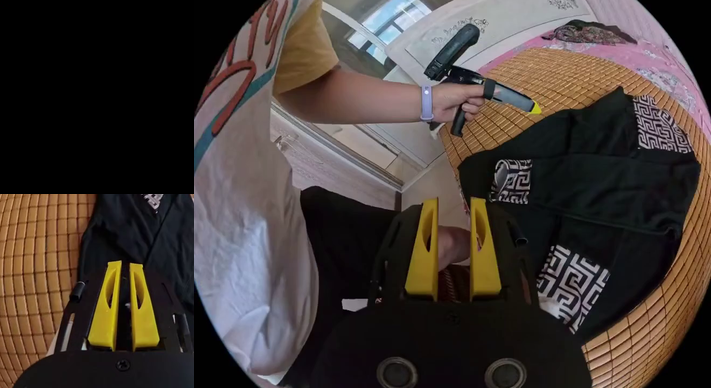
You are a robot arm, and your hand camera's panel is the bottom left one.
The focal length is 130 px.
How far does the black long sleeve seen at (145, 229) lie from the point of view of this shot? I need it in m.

about 0.265 m

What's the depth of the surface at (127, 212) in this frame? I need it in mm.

about 263 mm

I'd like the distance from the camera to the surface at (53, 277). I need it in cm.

about 24.5 cm

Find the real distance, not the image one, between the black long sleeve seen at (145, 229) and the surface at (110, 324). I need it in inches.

about 10.6 in

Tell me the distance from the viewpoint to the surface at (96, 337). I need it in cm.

about 7.1 cm

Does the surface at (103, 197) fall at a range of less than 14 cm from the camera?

no

